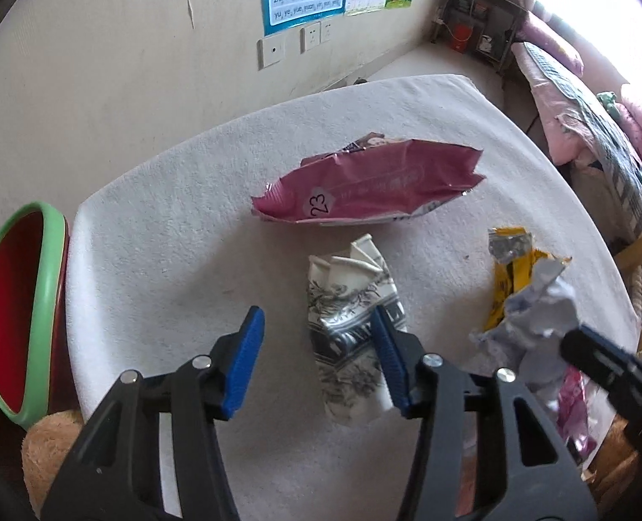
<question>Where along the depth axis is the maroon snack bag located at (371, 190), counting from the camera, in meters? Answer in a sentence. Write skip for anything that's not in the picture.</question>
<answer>From where the picture was taken, the maroon snack bag located at (371, 190) is about 0.143 m away.</answer>
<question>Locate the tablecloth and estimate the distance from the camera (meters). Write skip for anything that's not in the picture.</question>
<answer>(165, 243), 0.161 m</answer>
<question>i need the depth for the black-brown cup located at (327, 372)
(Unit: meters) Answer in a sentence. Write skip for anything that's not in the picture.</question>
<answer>skip</answer>
